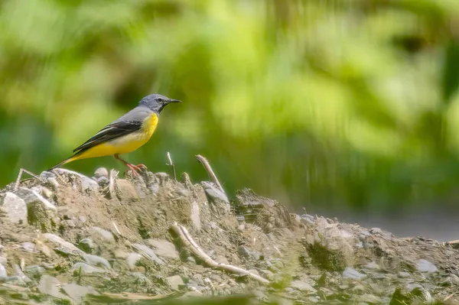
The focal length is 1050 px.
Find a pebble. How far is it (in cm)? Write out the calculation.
Position in the image: (63, 244)
Endpoints: (43, 234), (83, 254)
Size in the image = √((83 − 43)² + (254 − 234)²) = 45 px
Real size ≈ 4.3 cm
Distance = focal length × real size ÷ size in the image = 1050 × 4.3 ÷ 45 = 100.3 cm
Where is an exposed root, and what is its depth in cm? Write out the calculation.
Position in the image: (207, 257)
Endpoints: (170, 228), (268, 283)
Size in the image = √((268 − 170)² + (283 − 228)²) = 112 px
Real size ≈ 11.3 cm
Distance = focal length × real size ÷ size in the image = 1050 × 11.3 ÷ 112 = 105.9 cm
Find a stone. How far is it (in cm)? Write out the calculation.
Position in the image: (79, 180)
Endpoints: (54, 169), (98, 189)
Size in the image = √((98 − 54)² + (189 − 169)²) = 48 px
Real size ≈ 5.2 cm
Distance = focal length × real size ÷ size in the image = 1050 × 5.2 ÷ 48 = 113.8 cm
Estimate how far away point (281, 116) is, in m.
1.283
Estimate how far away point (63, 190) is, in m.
1.097
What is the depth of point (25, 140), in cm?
143.2
